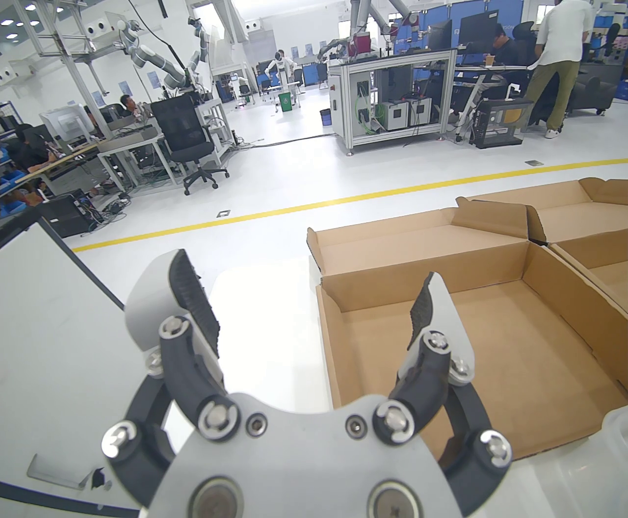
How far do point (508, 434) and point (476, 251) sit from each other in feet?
0.741

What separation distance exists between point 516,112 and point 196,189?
12.847ft

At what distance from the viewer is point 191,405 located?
0.065 meters

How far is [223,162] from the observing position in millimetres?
3670

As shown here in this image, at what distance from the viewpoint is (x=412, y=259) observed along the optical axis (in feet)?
1.117

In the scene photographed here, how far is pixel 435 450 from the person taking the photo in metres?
0.217

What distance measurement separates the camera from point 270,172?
3.030 meters

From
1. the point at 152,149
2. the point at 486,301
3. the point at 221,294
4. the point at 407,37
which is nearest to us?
the point at 486,301

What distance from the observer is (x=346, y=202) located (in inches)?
84.01

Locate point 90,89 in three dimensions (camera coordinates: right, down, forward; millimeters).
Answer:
(-3710, -2983, 3664)

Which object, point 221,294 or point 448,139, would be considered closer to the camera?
point 221,294

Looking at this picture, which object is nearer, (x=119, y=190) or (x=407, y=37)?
(x=407, y=37)

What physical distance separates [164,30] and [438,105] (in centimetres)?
467.7

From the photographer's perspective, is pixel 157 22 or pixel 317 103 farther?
pixel 317 103

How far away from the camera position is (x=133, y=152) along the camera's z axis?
11.674ft

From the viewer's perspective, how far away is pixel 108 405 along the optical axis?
0.444 metres

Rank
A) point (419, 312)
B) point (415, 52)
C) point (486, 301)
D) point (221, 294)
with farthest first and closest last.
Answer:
point (415, 52), point (221, 294), point (486, 301), point (419, 312)

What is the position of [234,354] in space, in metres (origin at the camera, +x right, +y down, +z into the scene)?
(-0.108, 0.138, 0.350)

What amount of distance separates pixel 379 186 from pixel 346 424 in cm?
244.0

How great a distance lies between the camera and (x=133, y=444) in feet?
0.200

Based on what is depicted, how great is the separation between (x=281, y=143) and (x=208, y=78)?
177.5cm

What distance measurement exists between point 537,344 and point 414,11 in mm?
3813

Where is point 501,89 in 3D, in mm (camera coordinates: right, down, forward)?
(2267, -2009, 2498)
